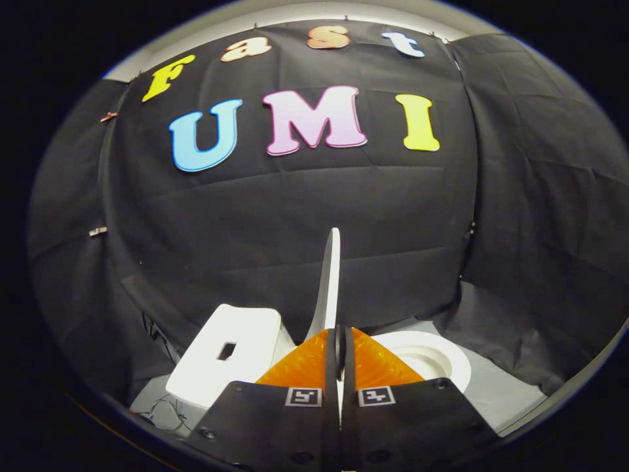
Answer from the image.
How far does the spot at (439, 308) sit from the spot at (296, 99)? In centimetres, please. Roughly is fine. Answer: A straight line from the spot at (296, 99) to the spot at (439, 308) would be 138 centimetres long.
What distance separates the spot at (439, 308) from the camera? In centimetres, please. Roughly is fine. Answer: Relative to the camera, the spot at (439, 308) sits at a depth of 98 centimetres.
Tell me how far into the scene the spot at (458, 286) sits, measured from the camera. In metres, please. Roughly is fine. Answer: The spot at (458, 286) appears at a camera distance of 0.94 metres.
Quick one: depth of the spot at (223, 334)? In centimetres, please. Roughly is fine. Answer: Looking through the camera, the spot at (223, 334) is about 41 centimetres away.
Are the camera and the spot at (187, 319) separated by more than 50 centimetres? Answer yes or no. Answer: yes
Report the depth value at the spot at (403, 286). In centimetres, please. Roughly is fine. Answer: The spot at (403, 286) is at a depth of 90 centimetres.
